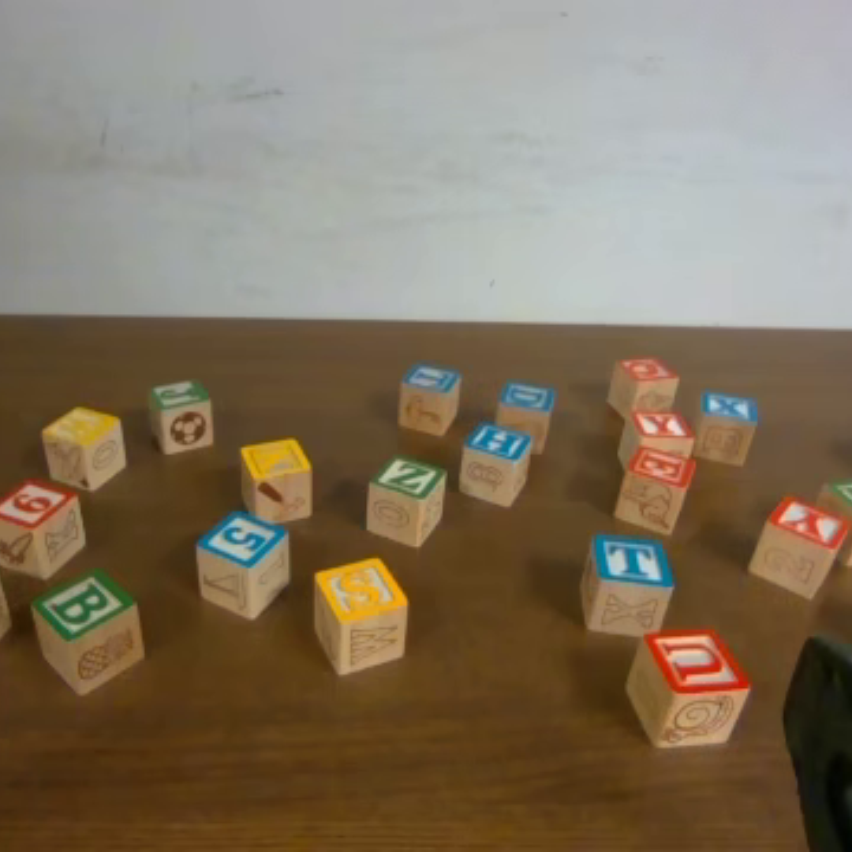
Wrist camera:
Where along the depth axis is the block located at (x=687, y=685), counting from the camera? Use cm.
28 cm
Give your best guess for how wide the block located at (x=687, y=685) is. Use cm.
4 cm
